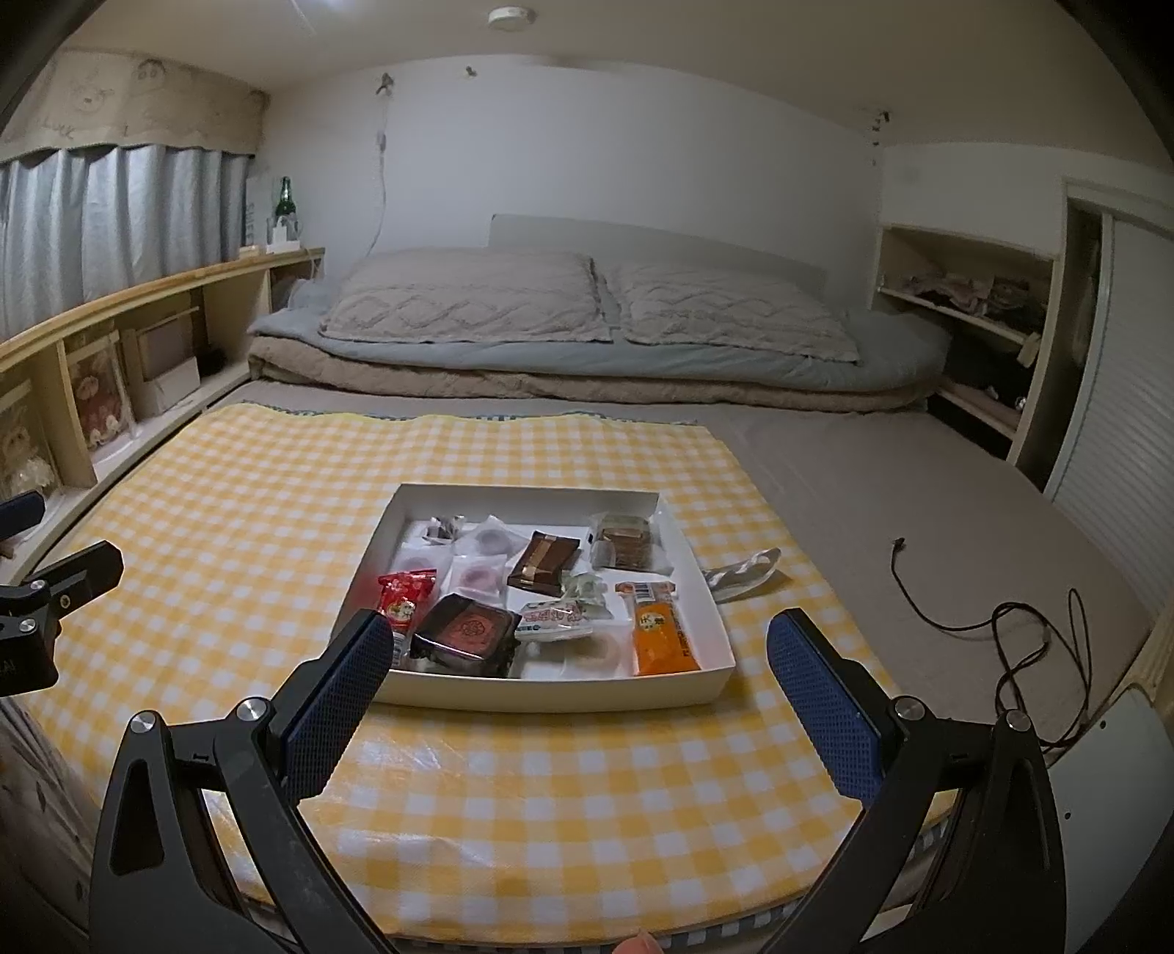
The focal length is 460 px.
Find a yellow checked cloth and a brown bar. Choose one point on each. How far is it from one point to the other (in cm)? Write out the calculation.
Yellow checked cloth: pixel (221, 500), depth: about 48.8 cm
Brown bar: pixel (547, 562), depth: about 46.0 cm
Gap across the image: about 46.6 cm
Depth gap = 48.8 - 46.0 = 2.8 cm
Straight-line distance = sqrt(gap across the image^2 + depth gap^2) = sqrt(46.6^2 + 2.8^2) = 46.7 cm
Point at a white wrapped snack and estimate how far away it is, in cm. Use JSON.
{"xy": [555, 621], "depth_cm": 36.2}
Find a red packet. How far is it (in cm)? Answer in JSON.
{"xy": [400, 595], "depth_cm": 37.5}
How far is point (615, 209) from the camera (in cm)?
121.1
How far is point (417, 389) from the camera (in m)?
0.929
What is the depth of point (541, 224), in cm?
121.5
